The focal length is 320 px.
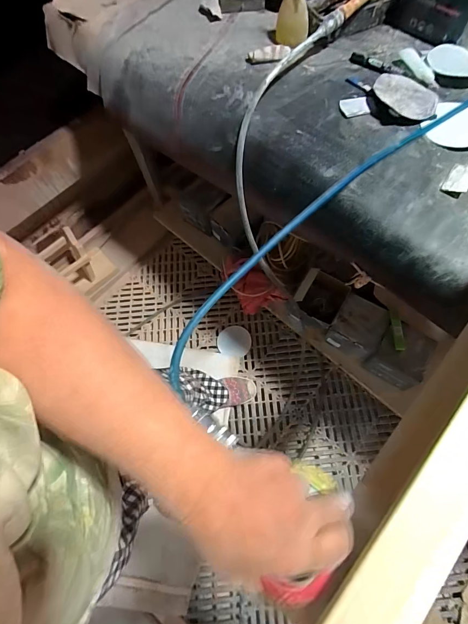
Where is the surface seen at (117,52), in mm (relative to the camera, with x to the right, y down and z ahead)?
(-248, -559, 699)

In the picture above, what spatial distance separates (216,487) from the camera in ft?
0.73

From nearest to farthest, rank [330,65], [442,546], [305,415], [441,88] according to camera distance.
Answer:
[442,546], [441,88], [330,65], [305,415]

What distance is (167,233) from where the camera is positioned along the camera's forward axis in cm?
128.8

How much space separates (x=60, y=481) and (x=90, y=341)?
0.14 meters

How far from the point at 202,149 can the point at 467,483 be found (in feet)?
2.10

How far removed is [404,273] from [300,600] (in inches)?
16.56

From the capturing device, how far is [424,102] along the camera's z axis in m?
0.53

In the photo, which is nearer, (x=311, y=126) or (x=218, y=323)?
(x=311, y=126)

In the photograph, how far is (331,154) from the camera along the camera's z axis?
1.724 ft

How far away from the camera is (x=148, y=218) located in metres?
1.29

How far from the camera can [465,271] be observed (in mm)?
432

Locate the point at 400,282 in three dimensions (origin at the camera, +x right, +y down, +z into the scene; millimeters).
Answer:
(264, -47, 496)

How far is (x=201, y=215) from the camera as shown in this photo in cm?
108.9

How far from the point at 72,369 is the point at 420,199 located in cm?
51.1

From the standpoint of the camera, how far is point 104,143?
1.15 metres

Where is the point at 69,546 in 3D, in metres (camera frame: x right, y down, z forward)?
(-0.125, 0.179, 0.260)

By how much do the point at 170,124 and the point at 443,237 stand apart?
1.782 feet

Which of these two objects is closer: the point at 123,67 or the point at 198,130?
the point at 198,130

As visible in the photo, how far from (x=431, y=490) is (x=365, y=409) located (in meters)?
0.85

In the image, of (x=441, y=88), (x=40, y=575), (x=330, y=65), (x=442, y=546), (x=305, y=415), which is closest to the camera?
(x=442, y=546)

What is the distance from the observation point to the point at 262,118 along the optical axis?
1.870ft

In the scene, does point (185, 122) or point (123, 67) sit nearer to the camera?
point (185, 122)
